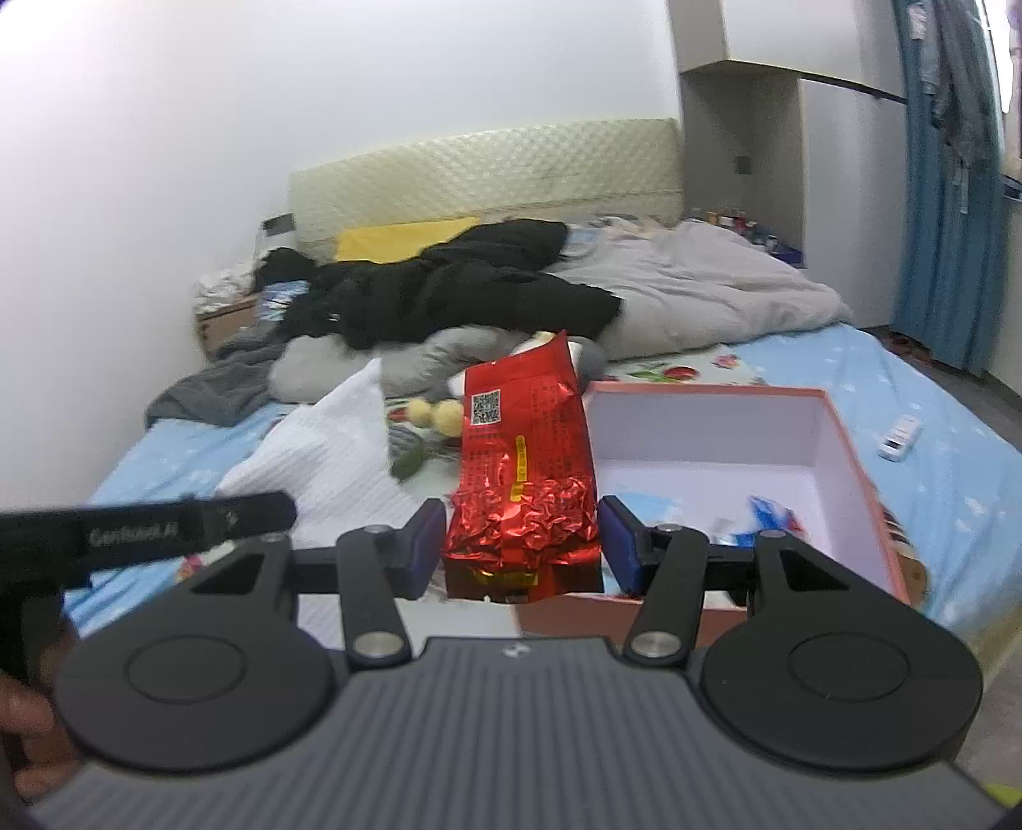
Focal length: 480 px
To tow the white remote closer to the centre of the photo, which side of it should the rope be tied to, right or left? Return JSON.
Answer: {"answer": "left"}
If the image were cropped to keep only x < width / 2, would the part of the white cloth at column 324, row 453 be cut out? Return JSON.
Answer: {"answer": "no"}
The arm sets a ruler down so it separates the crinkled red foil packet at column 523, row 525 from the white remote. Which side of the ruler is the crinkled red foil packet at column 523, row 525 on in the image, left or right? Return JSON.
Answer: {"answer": "left"}
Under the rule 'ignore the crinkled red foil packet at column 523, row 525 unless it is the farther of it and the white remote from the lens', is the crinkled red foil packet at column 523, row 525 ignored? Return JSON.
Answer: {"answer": "yes"}
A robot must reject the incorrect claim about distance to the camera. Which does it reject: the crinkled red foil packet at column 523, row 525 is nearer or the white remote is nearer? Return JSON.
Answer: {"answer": "the white remote is nearer"}
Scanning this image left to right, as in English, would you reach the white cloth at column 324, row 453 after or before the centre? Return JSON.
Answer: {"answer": "before"}
